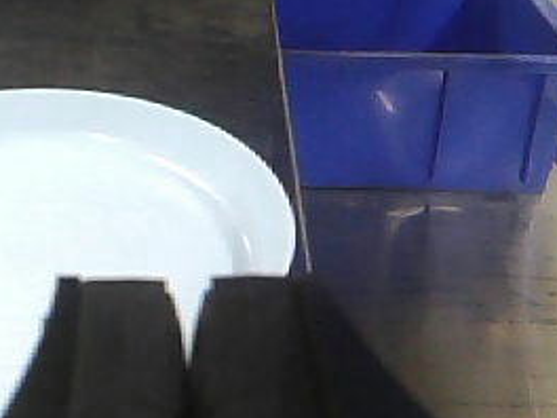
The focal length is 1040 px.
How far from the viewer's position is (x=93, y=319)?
0.11 m

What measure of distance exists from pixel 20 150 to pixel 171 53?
123mm

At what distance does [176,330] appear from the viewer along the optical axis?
10.7cm

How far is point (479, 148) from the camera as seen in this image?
1121 millimetres

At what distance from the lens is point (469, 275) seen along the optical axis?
1.04 meters

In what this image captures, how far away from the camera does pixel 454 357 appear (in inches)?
37.52

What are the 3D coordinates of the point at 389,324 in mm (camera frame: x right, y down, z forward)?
(99, 101, 986)

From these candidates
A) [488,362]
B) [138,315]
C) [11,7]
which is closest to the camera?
[138,315]

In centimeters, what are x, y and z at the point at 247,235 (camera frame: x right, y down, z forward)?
(-1.0, 0.9, 35.7)

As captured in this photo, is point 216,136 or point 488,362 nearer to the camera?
point 216,136

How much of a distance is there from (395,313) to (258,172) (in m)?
0.65

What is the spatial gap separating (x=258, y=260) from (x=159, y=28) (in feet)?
0.72

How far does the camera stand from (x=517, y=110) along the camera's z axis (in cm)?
109.9

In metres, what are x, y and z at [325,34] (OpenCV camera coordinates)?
(0.055, -0.198, 1.188)

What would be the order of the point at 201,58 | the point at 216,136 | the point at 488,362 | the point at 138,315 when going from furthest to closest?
1. the point at 488,362
2. the point at 201,58
3. the point at 216,136
4. the point at 138,315

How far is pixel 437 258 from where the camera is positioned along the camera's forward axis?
106.5 cm

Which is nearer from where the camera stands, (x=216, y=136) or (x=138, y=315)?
(x=138, y=315)

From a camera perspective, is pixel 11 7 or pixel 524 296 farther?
pixel 524 296

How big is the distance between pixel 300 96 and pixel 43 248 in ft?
2.43

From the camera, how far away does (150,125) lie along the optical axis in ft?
1.32

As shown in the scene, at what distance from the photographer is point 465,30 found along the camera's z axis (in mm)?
1202

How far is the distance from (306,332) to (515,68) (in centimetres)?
100.2

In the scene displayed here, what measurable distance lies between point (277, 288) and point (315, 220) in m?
1.00
